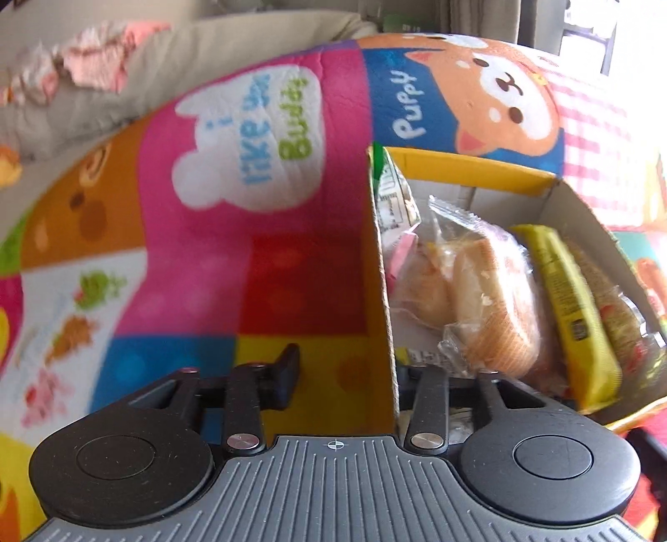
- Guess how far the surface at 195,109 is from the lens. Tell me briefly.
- Around 22 centimetres.
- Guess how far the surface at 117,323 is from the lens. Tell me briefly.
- It's 19 centimetres away.
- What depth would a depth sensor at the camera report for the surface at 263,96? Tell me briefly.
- It's roughly 22 centimetres from the lens.
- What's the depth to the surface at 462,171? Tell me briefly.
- Approximately 20 centimetres.
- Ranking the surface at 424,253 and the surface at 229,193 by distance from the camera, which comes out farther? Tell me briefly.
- Probably the surface at 229,193.
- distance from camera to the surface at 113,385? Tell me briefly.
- Estimated at 15 centimetres.
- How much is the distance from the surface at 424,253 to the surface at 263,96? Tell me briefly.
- It's about 18 centimetres.
